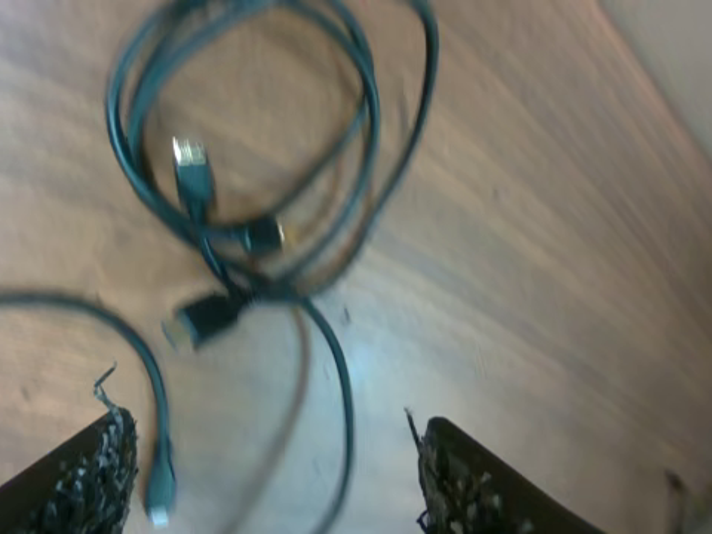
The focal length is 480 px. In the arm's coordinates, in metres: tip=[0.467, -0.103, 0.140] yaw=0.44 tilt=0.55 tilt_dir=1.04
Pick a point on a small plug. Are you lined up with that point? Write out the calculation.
Small plug: at (203, 318)
Spot straight below the gripper: (140, 292)
Error right in the image ≈ 0.031 m
Error up in the image ≈ -0.017 m
Image right, in the arm's axes = (cos(yaw), sin(yaw)) = (cos(0.44), sin(0.44)) = (0.905, 0.426)
Image up, in the arm's axes = (-sin(yaw), cos(yaw)) = (-0.426, 0.905)
Move = error right × image right + error up × image up = 0.031 × (0.905, 0.426) + (-0.017) × (-0.426, 0.905) = (0.035, -0.002) m
Goal = tip + move = (0.467, -0.103) + (0.035, -0.002) = (0.502, -0.105) m
Distance to move = √(0.035² + (-0.002)²) = 0.035 m
Lined up (within 0.02 m)? 0.035 ≥ 0.02, so no
